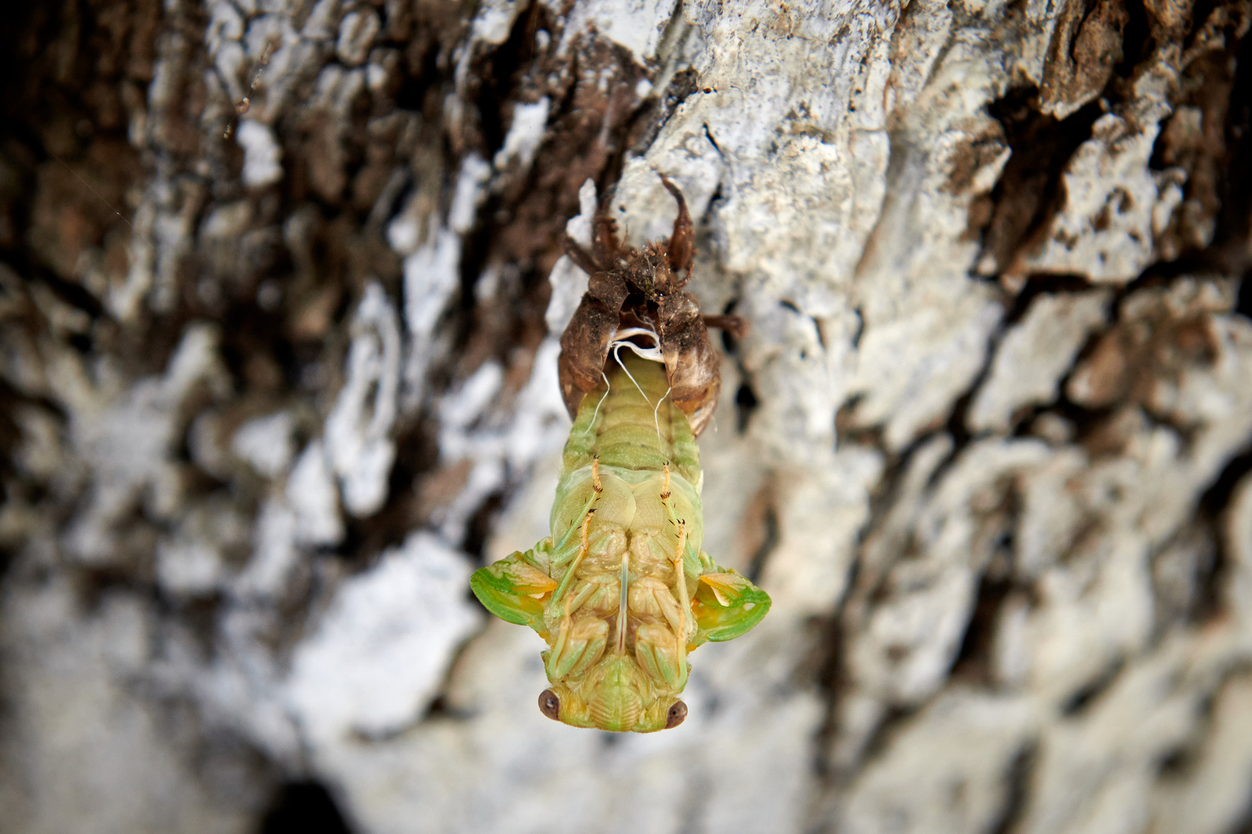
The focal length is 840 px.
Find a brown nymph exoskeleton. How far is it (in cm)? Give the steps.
Pixel: (644, 309)
Edge pixels: (606, 206), (694, 432)
Size in the image = √((694 - 606)² + (432 - 206)²) = 243 px
True size ≈ 1.4 cm
Depth = focal length · true size / size in the image = 840 · 1.4 / 243 = 4.8 cm
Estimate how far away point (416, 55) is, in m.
0.056
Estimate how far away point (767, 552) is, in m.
0.070
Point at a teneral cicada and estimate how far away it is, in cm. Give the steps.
Pixel: (629, 499)
Edge pixels: (614, 728), (662, 177)
Size in the image = √((662 - 614)² + (728 - 177)²) = 553 px
True size ≈ 3.2 cm
Depth = focal length · true size / size in the image = 840 · 3.2 / 553 = 4.9 cm
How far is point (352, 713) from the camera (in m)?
0.074
